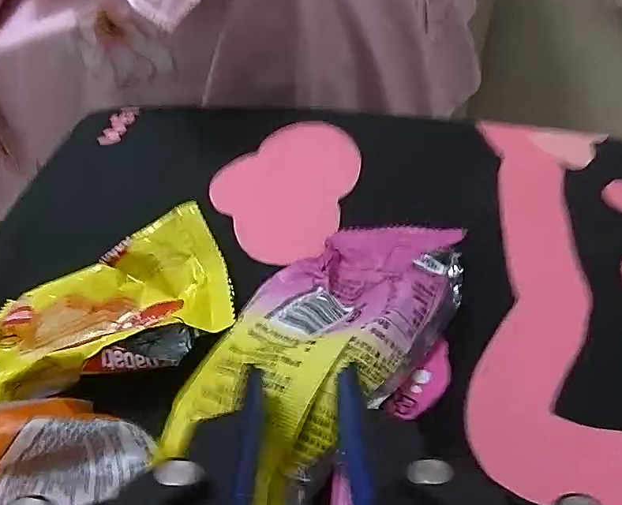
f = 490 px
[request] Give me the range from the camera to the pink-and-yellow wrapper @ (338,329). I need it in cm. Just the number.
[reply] 13.7
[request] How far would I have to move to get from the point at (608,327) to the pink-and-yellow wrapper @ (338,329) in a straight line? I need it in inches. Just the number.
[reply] 4.4
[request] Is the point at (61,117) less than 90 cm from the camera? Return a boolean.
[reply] true
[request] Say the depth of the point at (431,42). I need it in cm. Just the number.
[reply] 41.7
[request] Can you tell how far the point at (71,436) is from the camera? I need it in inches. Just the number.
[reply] 4.6
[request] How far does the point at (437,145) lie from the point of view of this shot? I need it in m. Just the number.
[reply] 0.237
